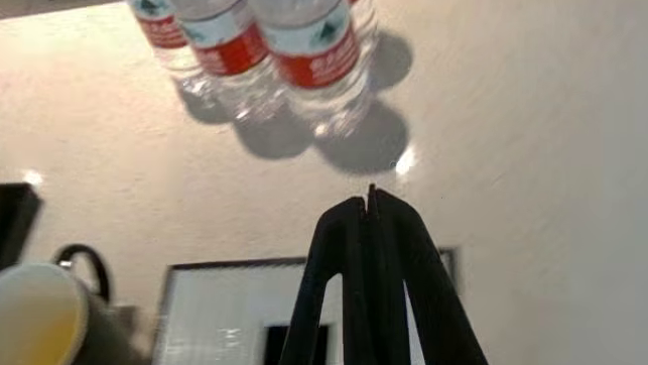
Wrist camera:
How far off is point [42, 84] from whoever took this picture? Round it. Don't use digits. sixty-four centimetres
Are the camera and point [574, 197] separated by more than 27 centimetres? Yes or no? yes
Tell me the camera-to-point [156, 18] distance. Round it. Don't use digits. forty-nine centimetres
